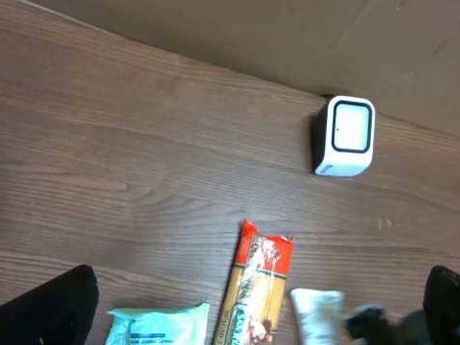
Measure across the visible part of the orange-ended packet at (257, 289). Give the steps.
Real size ≈ 8.1 cm
Opposite edges: (229, 282), (282, 295)
Size in pixels = √((282 - 229)² + (295 - 282)²) = 55 px
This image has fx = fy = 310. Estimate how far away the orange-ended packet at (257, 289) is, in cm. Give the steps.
Depth = focal length × real size / size in pixels = 310 × 8.1 / 55 = 45.7 cm
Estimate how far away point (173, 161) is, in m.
0.505
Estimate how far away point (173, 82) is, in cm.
54.6
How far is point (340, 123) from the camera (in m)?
0.515
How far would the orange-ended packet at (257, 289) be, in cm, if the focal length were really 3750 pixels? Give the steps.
Depth = focal length × real size / size in pixels = 3750 × 8.1 / 55 = 552.3 cm
